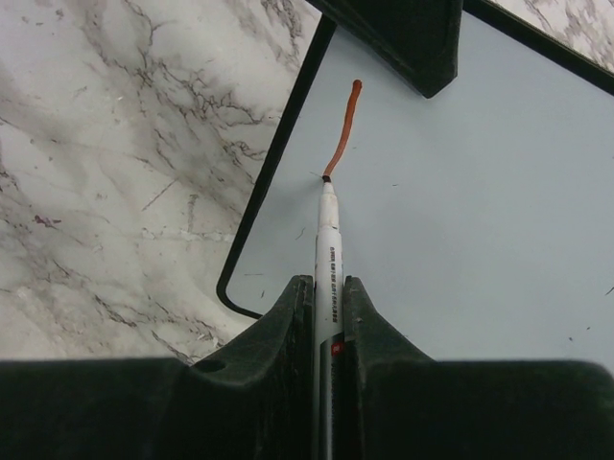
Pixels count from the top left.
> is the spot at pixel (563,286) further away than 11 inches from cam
No
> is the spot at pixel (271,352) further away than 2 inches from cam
Yes
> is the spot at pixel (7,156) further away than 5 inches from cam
Yes
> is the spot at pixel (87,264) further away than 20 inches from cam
No
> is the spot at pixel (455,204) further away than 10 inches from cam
No
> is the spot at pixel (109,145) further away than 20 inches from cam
No
